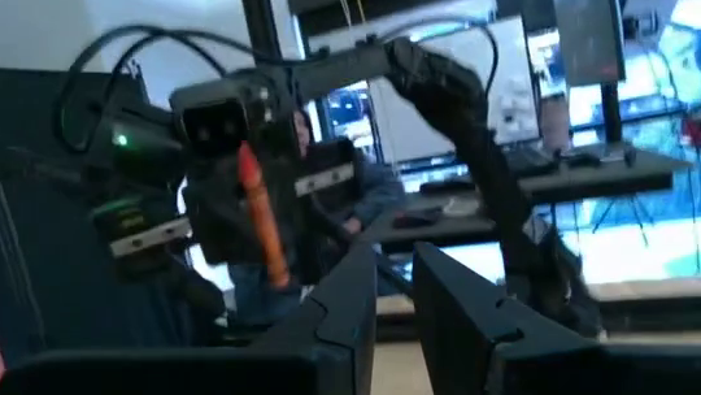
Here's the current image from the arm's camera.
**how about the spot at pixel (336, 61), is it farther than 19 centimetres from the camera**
Yes

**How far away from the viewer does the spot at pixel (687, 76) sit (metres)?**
About 2.900 metres.

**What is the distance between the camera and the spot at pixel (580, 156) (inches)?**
I'd estimate 42.2 inches.

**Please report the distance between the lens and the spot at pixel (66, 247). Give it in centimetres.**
Estimated at 179.6 centimetres.

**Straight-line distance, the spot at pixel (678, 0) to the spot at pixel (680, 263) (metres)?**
Somewhere around 1.793 metres.

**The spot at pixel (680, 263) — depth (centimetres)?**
Its depth is about 251.9 centimetres.

